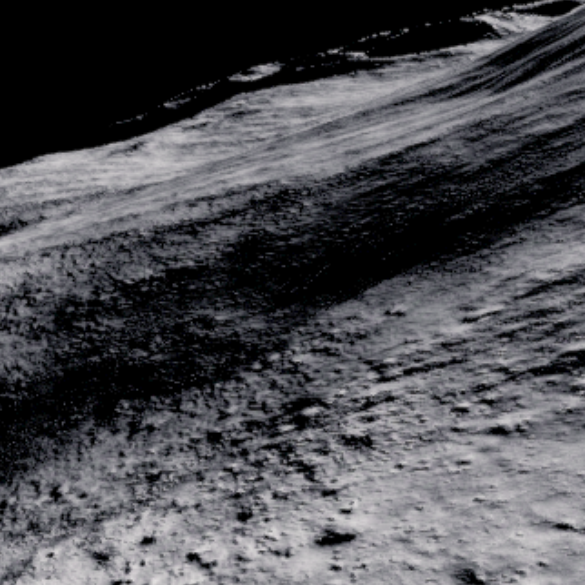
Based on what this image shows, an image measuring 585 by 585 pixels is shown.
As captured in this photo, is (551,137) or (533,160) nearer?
(533,160)

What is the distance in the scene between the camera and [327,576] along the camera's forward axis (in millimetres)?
12621

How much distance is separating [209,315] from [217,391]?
16.3 metres

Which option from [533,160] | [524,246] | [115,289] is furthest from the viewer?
[115,289]

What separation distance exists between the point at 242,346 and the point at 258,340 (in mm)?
1395

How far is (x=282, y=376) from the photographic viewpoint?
34.7 meters

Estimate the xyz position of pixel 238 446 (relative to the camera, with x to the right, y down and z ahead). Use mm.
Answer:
(-2508, 7370, 27436)

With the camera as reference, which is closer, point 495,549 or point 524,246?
point 495,549

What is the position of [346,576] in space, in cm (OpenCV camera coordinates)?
(116, 644, 1223)

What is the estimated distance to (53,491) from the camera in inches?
1414

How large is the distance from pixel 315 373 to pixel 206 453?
23.9ft

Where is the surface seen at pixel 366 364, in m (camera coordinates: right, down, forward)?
(3.75, 3.70, 29.07)

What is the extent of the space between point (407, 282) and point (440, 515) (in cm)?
2730

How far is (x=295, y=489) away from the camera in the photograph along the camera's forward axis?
1902cm

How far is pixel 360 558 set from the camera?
12669mm

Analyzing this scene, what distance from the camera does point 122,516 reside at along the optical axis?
2598 cm

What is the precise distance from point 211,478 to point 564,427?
16008mm

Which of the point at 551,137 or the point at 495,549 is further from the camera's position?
the point at 551,137

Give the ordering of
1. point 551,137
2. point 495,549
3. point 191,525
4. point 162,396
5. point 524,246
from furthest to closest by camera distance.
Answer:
1. point 551,137
2. point 162,396
3. point 524,246
4. point 191,525
5. point 495,549

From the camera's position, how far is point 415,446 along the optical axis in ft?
57.0

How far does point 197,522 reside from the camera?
20.8 metres

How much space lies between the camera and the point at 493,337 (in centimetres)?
2316

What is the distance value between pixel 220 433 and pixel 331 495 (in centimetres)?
1472
